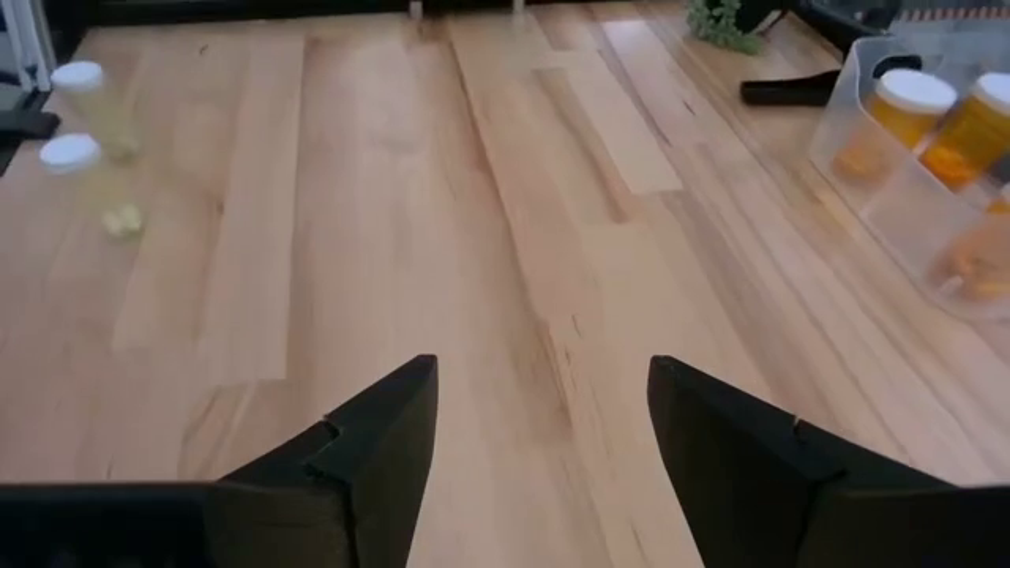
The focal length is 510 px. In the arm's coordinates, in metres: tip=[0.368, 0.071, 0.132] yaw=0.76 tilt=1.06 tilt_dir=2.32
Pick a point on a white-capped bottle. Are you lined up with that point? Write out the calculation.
White-capped bottle: at (71, 152)
Going straight down, the gripper lands at: (523, 547)
Gap right in the image ≈ -0.246 m
Gap up in the image ≈ 0.178 m
Image right, in the arm's axes = (cos(yaw), sin(yaw)) = (cos(0.76), sin(0.76)) = (0.725, 0.689)
Image up, in the arm's axes = (-sin(yaw), cos(yaw)) = (-0.689, 0.725)
Move = gap right * image right + gap up * image up = -0.246 * (0.725, 0.689) + 0.178 * (-0.689, 0.725) = (-0.301, -0.040) m
New position = tip + move = (0.368, 0.071) + (-0.301, -0.040) = (0.067, 0.031) m
Distance to move = sqrt((-0.301)^2 + (-0.040)^2) = 0.304 m
Lined up (within 0.02 m)? 0.304 >= 0.02, so no
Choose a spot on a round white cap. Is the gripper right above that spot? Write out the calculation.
Round white cap: at (79, 78)
Going straight down, the gripper lands at: (523, 547)
Gap right in the image ≈ -0.282 m
Gap up in the image ≈ 0.252 m
Image right, in the arm's axes = (cos(yaw), sin(yaw)) = (cos(0.76), sin(0.76)) = (0.725, 0.689)
Image up, in the arm's axes = (-sin(yaw), cos(yaw)) = (-0.689, 0.725)
Move = gap right * image right + gap up * image up = -0.282 * (0.725, 0.689) + 0.252 * (-0.689, 0.725) = (-0.378, -0.012) m
New position = tip + move = (0.368, 0.071) + (-0.378, -0.012) = (-0.010, 0.059) m
Distance to move = sqrt((-0.378)^2 + (-0.012)^2) = 0.378 m
Lined up (within 0.02 m)? 0.378 >= 0.02, so no
